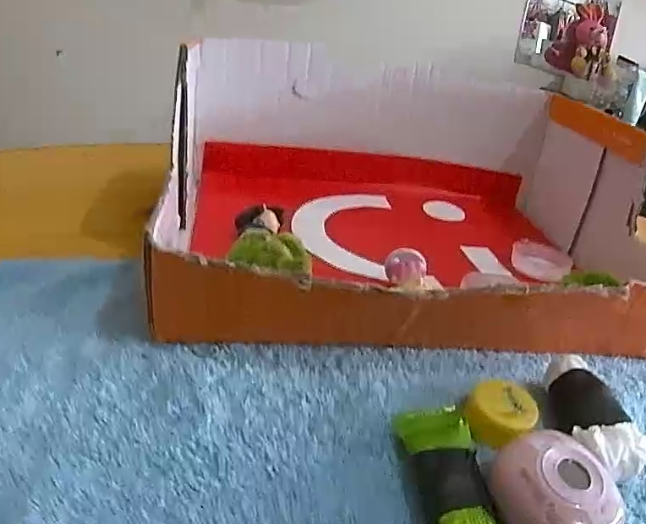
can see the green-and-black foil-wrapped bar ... true
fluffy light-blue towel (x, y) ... <46, 414>
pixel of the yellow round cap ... <503, 410>
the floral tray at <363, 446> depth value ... no floral tray in view
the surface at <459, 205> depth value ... 39.8 centimetres
